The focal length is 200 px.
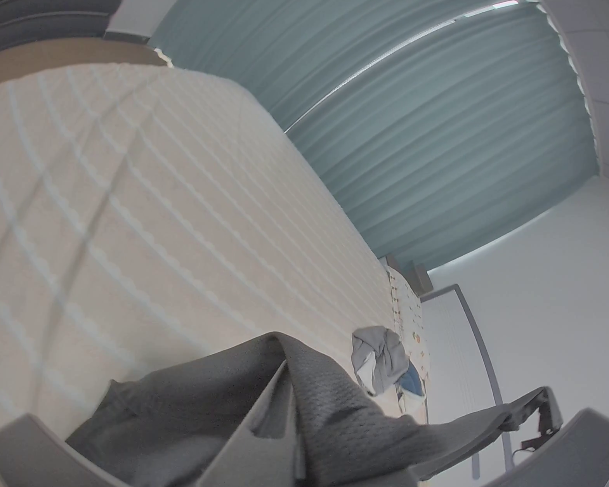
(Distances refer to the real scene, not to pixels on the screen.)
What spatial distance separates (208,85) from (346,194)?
1.17m

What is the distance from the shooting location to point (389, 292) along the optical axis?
1.22m

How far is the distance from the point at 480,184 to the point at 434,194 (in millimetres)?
399

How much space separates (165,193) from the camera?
328mm

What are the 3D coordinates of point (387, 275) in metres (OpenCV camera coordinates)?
(0.609, 0.230, 1.389)

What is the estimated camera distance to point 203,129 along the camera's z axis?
0.51 m

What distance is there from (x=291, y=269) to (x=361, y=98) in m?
1.28

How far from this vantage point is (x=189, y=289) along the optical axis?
29.2cm

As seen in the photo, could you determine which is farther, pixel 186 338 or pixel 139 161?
pixel 139 161

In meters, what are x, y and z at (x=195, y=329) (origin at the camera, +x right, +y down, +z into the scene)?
(-0.166, 0.129, 0.267)

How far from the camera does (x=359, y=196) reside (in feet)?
5.00

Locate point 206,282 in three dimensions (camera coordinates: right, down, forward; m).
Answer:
(-0.169, 0.066, 0.322)

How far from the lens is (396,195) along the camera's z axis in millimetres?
1455

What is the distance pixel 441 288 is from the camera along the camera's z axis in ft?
4.80

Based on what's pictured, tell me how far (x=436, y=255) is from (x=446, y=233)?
0.25 m

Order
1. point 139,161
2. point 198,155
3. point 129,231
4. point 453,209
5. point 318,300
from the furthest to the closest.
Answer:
point 453,209
point 318,300
point 198,155
point 139,161
point 129,231

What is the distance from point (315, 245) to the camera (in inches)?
28.28

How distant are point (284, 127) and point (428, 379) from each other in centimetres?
196.8

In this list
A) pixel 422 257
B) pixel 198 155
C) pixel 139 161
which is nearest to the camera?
pixel 139 161

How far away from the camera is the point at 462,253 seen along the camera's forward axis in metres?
1.55

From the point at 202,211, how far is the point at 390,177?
54.44 inches

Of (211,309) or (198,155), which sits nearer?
(211,309)

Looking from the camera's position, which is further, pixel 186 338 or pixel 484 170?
pixel 484 170
